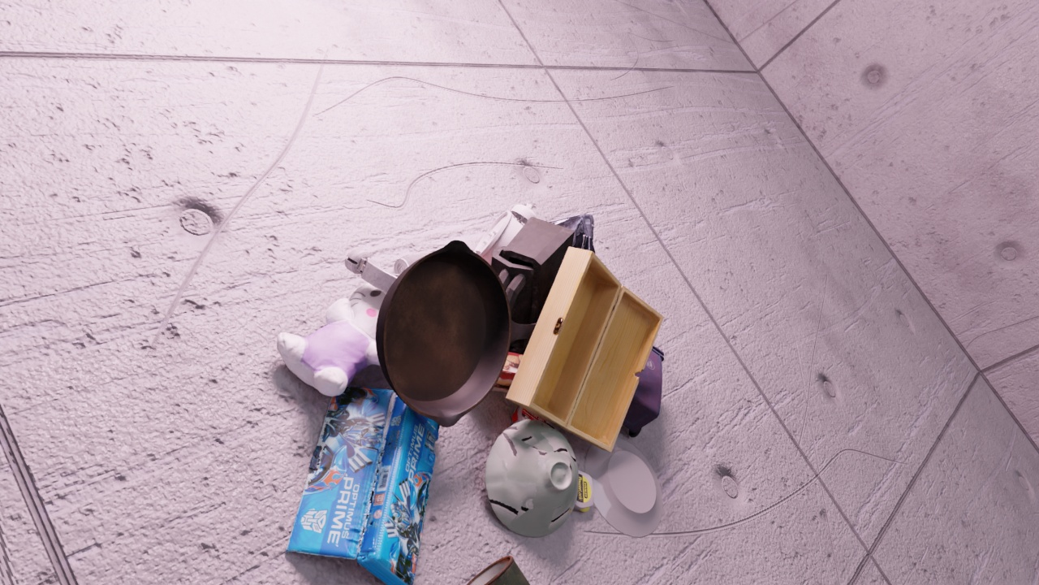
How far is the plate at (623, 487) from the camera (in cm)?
124.6
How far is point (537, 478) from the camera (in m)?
1.05
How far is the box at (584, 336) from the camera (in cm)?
116.6
